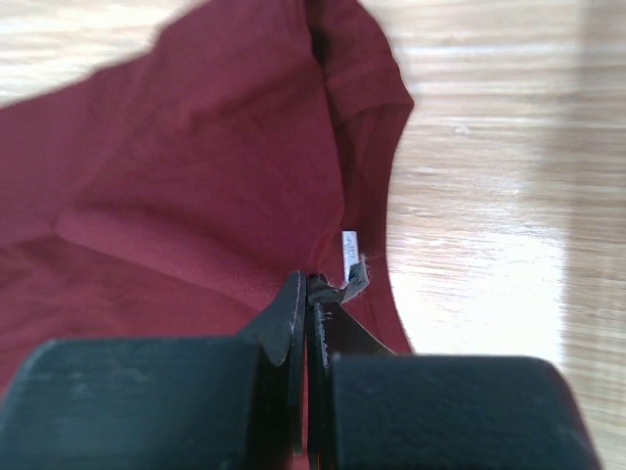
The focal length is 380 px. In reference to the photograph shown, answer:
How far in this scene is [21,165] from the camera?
11.59 inches

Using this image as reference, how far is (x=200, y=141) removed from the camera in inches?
9.78

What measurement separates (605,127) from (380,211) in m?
0.117

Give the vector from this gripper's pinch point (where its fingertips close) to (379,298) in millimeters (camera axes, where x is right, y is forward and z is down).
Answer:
(42, 82, 20)

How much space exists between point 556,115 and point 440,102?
0.057 meters

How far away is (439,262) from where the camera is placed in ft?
0.718

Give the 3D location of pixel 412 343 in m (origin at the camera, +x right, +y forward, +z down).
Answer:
(0.059, 0.232, 0.066)

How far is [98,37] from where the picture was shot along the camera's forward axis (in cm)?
26.3

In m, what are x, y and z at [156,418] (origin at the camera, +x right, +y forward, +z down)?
(-0.013, 0.030, 0.015)

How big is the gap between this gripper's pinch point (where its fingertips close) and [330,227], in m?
0.082

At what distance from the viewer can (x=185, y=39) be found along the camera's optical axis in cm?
23.7

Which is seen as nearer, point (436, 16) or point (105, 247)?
point (436, 16)

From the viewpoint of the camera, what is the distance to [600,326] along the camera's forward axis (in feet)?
0.655

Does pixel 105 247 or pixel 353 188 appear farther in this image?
pixel 105 247

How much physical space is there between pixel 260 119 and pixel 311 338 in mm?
176

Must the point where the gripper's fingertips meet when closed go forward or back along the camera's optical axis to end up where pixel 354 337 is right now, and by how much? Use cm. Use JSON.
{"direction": "back", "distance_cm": 6.3}

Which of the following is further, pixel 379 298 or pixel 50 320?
pixel 50 320

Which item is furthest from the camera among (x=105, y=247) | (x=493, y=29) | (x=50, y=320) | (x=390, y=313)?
(x=50, y=320)

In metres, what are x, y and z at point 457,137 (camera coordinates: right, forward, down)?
(0.077, 0.206, -0.052)

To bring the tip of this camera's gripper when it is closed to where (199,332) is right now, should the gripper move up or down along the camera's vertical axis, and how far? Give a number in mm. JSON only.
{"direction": "down", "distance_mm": 52}

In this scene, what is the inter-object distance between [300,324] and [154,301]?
22.3 cm

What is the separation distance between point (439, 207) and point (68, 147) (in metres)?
0.266

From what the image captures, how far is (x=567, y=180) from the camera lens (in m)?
0.193

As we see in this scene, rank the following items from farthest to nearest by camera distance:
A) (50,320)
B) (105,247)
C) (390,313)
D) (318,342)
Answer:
(50,320), (105,247), (390,313), (318,342)

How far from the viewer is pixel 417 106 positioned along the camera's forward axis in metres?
0.209

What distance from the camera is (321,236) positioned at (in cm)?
23.3

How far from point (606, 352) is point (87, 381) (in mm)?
248
